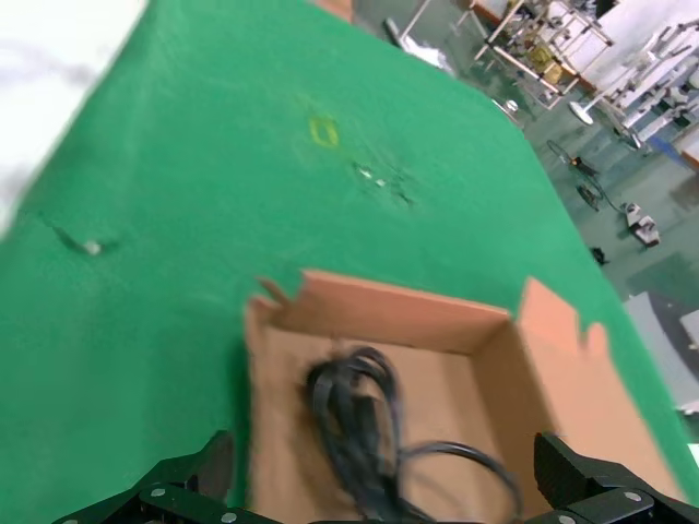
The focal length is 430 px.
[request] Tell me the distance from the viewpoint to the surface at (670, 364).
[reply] 182.4 centimetres
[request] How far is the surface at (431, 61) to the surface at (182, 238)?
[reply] 353.8 centimetres
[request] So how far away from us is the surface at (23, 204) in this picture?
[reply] 23.0 centimetres
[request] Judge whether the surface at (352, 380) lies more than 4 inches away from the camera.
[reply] yes
